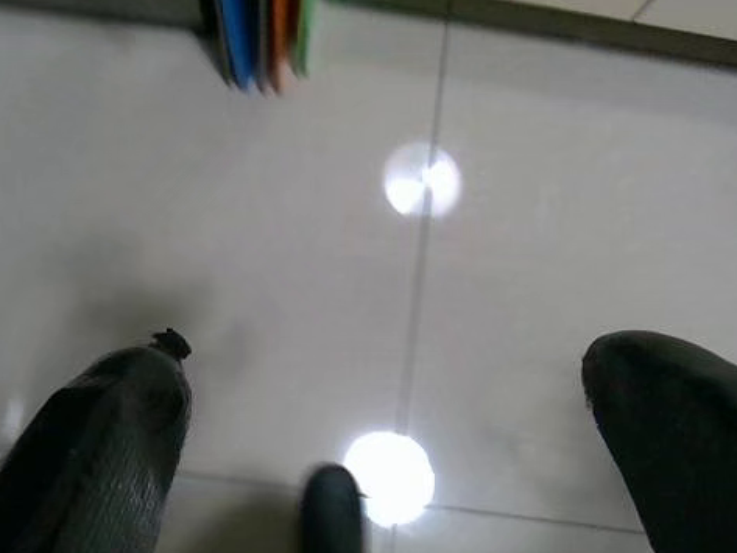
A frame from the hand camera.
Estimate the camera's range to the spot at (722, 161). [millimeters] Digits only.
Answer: 867
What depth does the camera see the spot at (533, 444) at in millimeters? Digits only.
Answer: 729
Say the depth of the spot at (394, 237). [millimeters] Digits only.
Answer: 762
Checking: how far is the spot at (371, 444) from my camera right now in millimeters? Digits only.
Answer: 708
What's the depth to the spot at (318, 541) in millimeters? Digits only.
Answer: 642
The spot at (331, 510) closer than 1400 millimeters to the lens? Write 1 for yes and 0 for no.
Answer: 1
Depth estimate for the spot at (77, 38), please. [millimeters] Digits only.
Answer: 805
